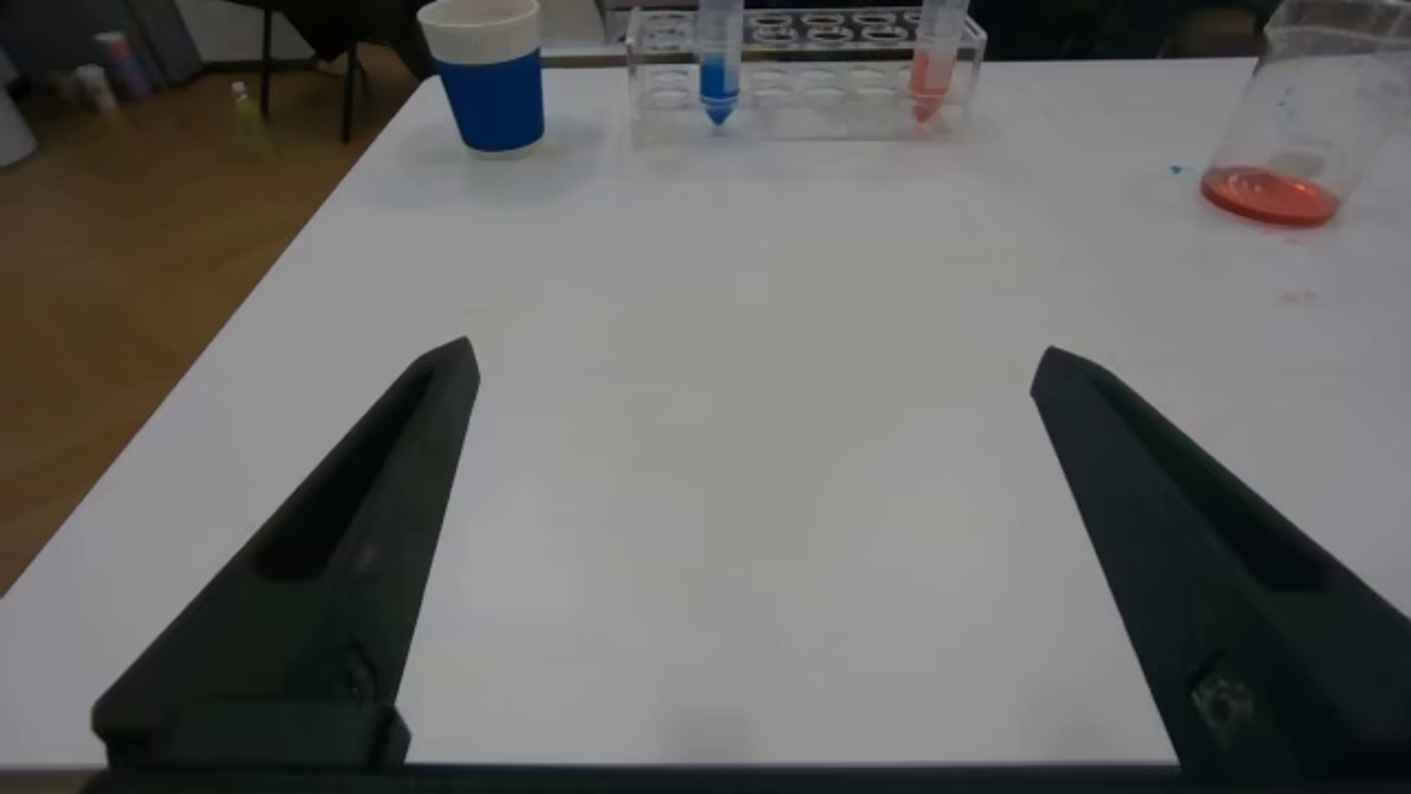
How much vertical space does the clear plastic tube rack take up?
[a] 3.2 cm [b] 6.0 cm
b
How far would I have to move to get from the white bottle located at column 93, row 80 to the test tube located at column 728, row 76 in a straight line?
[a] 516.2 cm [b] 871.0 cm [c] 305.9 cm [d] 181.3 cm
c
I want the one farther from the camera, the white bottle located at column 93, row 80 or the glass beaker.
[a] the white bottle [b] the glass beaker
a
